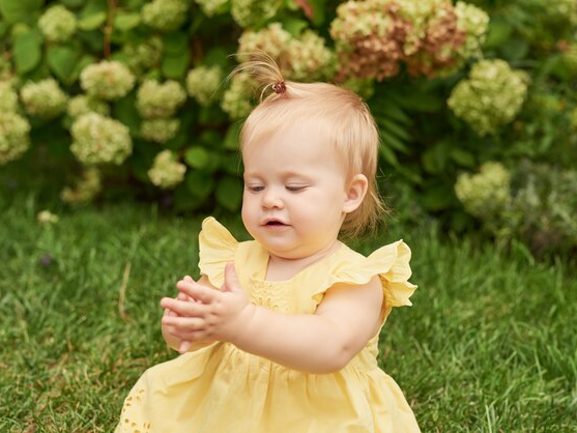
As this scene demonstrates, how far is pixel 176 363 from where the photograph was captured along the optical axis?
198cm

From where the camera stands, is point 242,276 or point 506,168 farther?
point 506,168

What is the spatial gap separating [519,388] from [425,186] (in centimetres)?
164

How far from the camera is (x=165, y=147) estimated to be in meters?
3.96

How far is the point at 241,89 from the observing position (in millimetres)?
3408

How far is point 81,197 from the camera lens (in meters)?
4.13

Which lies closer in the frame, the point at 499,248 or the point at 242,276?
the point at 242,276

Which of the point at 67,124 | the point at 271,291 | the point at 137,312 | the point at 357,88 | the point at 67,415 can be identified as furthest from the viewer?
the point at 67,124

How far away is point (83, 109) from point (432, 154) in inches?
62.7

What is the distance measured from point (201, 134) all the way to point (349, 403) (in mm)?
2515

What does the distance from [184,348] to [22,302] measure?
4.87ft

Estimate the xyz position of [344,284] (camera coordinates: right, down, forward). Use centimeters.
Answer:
(11, 14, 171)

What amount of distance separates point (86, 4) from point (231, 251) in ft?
8.22

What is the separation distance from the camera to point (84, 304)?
9.26 feet

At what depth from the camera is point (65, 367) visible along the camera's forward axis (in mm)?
2433

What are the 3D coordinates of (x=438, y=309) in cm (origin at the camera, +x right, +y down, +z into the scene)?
(49, 30, 276)

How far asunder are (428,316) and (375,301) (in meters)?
1.01

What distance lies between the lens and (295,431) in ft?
5.66

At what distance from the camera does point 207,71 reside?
12.1 feet

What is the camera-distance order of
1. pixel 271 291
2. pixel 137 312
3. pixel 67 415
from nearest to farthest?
1. pixel 271 291
2. pixel 67 415
3. pixel 137 312

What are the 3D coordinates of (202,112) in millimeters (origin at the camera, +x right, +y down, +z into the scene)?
(-392, -475, 3845)

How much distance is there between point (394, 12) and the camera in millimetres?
3076

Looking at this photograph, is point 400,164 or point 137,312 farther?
point 400,164
